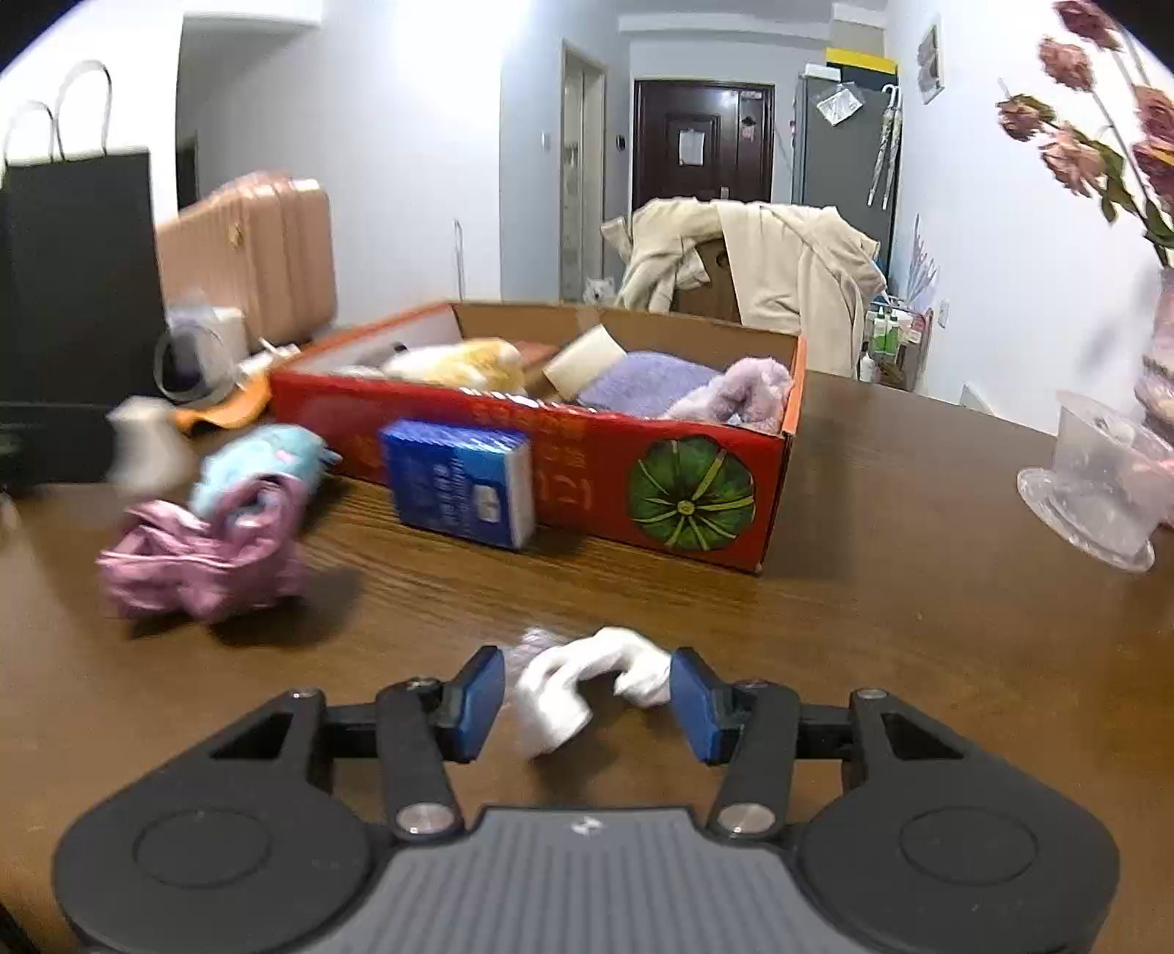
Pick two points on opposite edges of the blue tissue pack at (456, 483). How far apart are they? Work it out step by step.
Real span ≈ 5.5 cm
Endpoints: (451, 536), (463, 426)
Apparent span = sqrt((463 - 451)^2 + (536 - 426)^2) = 111 px
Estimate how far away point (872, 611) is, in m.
0.227
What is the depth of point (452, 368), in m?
0.337
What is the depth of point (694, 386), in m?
0.377
